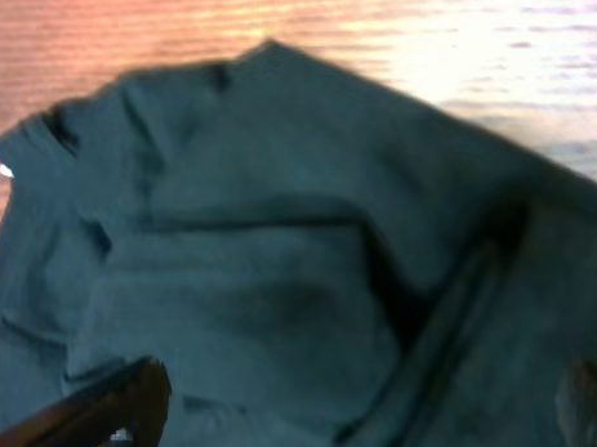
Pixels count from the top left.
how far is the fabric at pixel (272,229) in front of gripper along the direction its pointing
~5.8 centimetres
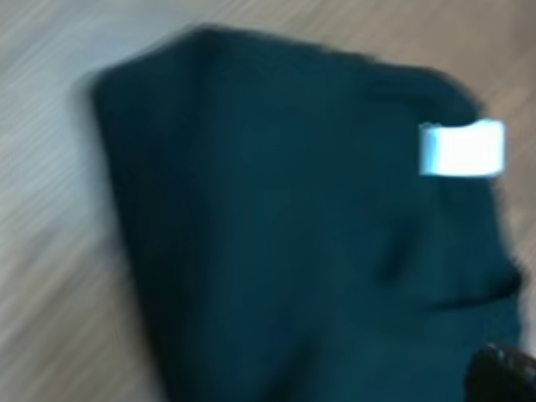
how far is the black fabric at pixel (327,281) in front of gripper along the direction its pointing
~18.2 centimetres
